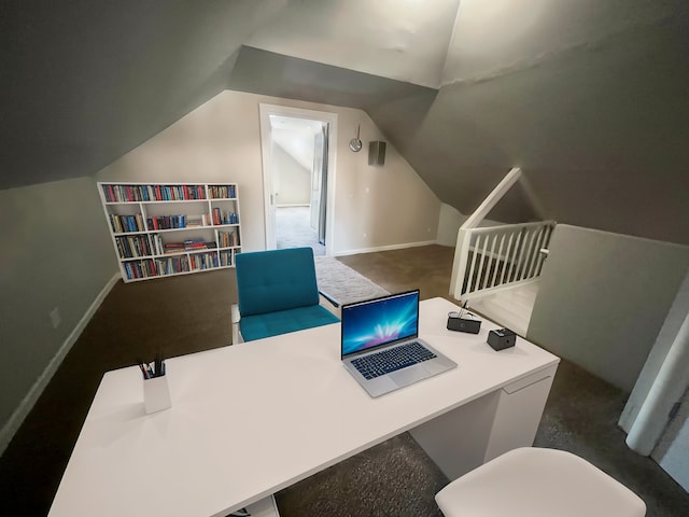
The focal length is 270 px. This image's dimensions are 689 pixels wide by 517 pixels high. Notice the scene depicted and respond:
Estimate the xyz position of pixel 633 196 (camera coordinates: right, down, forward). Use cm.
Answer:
(224, -48, 211)

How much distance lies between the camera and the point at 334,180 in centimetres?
415

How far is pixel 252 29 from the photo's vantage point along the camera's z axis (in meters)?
1.87

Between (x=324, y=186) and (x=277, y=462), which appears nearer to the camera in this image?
(x=277, y=462)

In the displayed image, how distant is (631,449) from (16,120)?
10.7 feet

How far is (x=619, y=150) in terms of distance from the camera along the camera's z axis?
1.92 m

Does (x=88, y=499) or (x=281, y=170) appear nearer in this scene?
(x=88, y=499)

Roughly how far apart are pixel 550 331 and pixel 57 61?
326 centimetres

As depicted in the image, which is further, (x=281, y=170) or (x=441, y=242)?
(x=281, y=170)

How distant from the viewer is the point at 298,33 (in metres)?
2.04

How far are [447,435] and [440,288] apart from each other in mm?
2219

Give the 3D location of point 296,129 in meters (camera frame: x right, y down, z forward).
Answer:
(-1.15, -3.08, 6.52)

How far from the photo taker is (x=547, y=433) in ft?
5.21

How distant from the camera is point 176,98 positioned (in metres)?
2.24

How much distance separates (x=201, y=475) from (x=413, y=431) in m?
1.22

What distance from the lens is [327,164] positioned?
4.12 meters

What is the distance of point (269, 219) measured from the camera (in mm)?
3930

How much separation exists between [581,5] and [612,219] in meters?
1.79

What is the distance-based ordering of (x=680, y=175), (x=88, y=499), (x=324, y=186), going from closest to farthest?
1. (x=88, y=499)
2. (x=680, y=175)
3. (x=324, y=186)

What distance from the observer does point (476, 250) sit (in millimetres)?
2791

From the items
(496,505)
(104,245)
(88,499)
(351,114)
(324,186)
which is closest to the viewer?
(88,499)

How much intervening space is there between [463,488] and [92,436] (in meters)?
1.07

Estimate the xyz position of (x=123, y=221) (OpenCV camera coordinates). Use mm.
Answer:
(-2533, -425, 3117)
